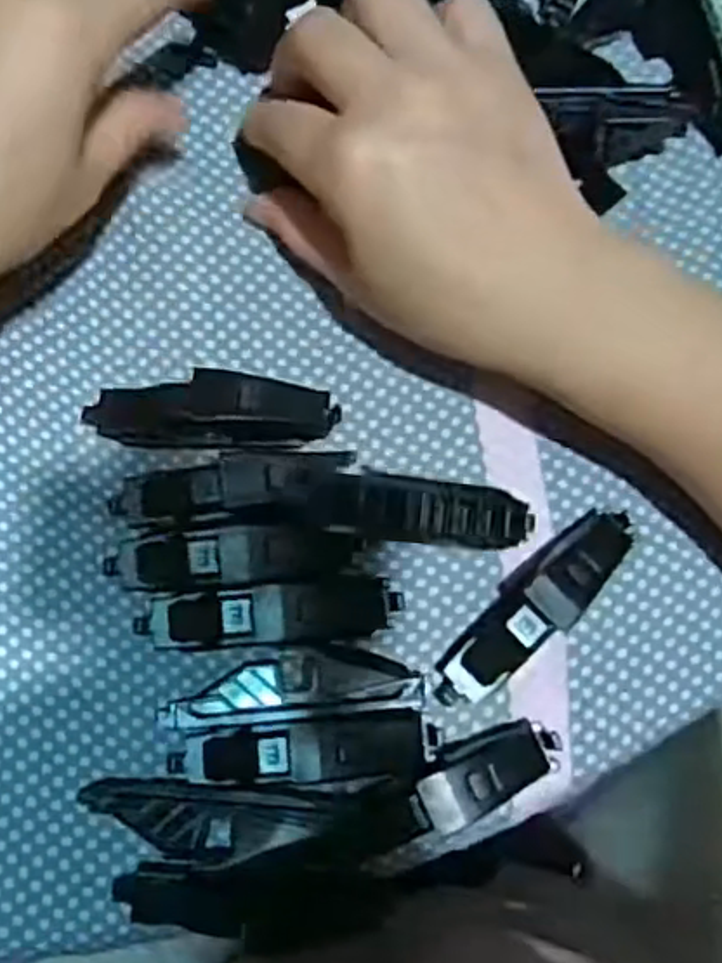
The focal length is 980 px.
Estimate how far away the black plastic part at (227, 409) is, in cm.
31.4
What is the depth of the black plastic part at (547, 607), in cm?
30.5
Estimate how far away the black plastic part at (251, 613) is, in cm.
30.9
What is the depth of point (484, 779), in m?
0.29
